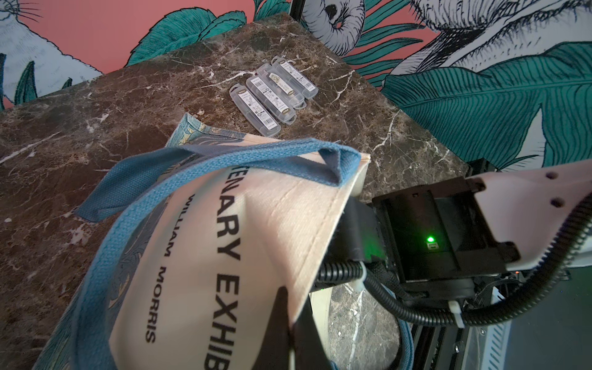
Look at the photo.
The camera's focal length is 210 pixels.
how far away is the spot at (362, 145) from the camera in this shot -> Close to 50.3 cm.
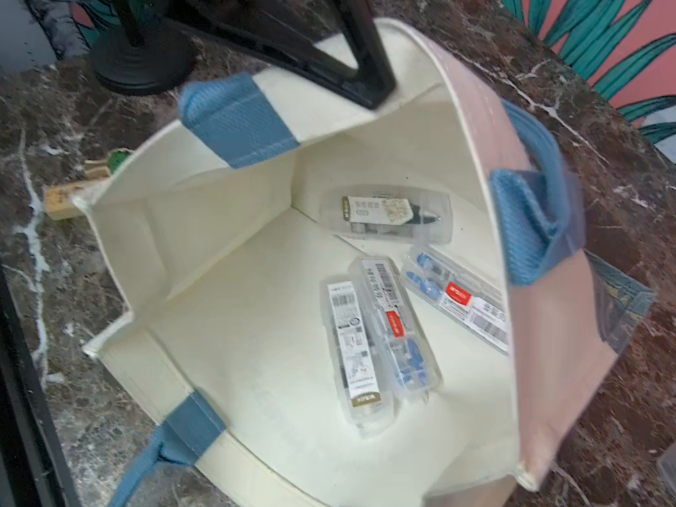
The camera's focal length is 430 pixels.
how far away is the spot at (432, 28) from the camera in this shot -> Close to 63.8 cm.
